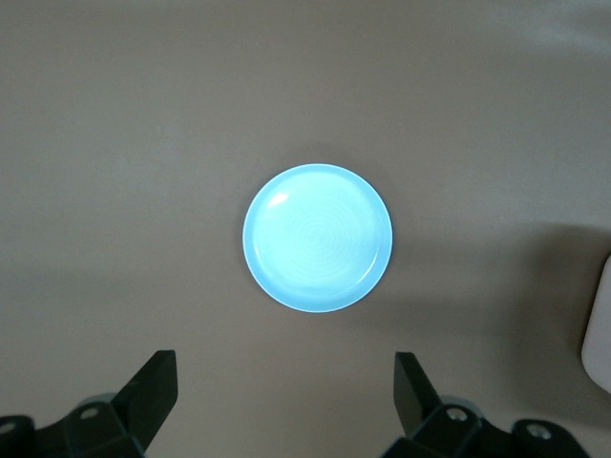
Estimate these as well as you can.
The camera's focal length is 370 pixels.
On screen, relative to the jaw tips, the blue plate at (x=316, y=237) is higher.
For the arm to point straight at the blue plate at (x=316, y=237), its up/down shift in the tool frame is 3 cm up.
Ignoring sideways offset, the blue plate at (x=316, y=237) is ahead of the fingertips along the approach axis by 31 cm.
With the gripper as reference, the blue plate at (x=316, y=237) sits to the right.
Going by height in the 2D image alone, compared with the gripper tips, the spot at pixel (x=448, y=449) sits lower.
